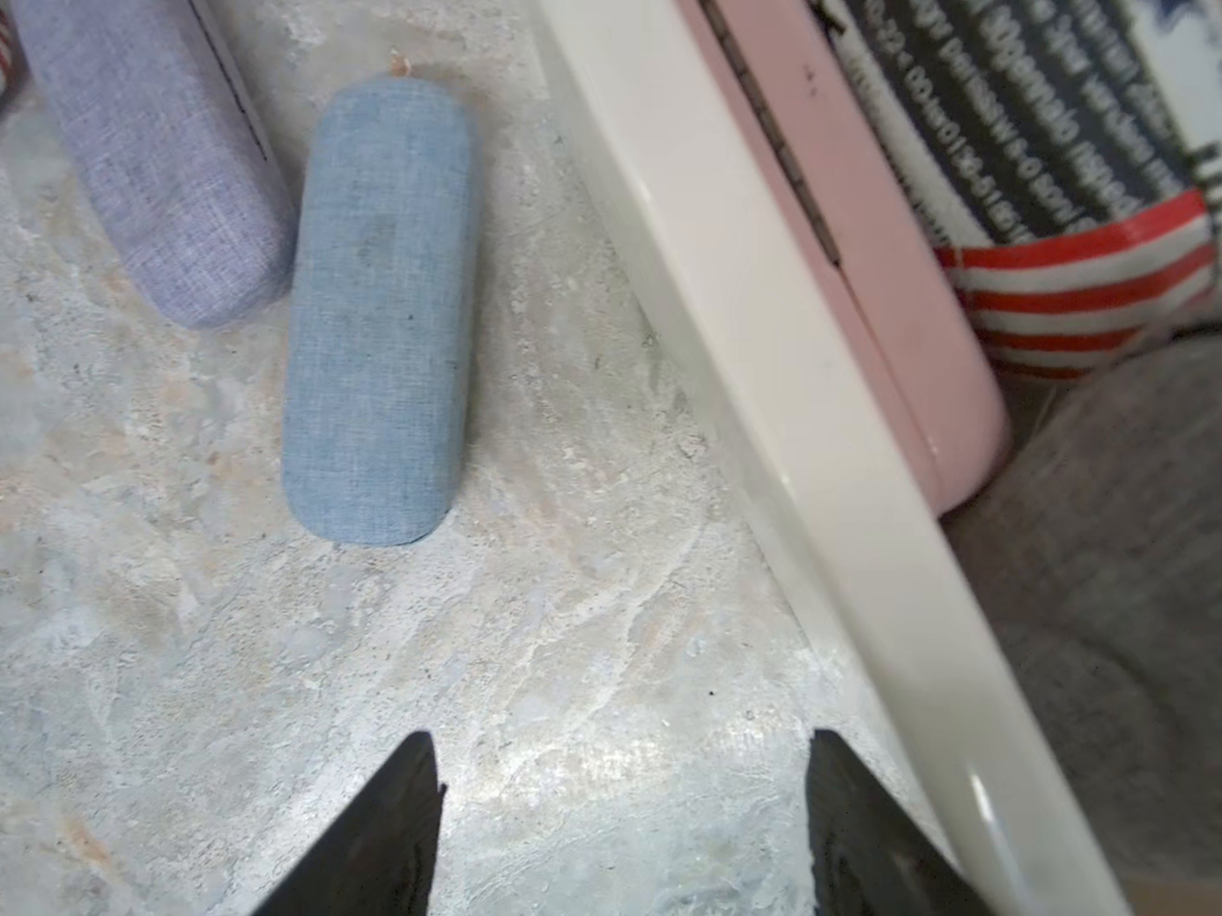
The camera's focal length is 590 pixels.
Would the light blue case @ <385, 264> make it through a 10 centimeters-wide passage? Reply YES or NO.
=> YES
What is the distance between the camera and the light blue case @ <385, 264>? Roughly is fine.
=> 21 centimeters
